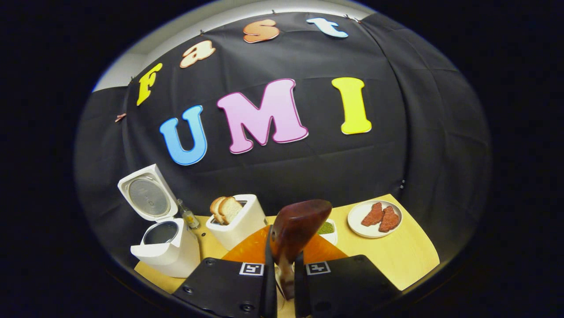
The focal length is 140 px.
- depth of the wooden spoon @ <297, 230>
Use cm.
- 6.6 centimetres
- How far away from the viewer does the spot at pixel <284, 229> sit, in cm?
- 6.7 centimetres
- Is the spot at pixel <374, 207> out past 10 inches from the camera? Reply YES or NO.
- YES
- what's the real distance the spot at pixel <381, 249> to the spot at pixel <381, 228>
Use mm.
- 86 millimetres
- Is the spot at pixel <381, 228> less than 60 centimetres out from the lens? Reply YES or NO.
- YES
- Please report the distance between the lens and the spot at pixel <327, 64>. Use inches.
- 19.3 inches
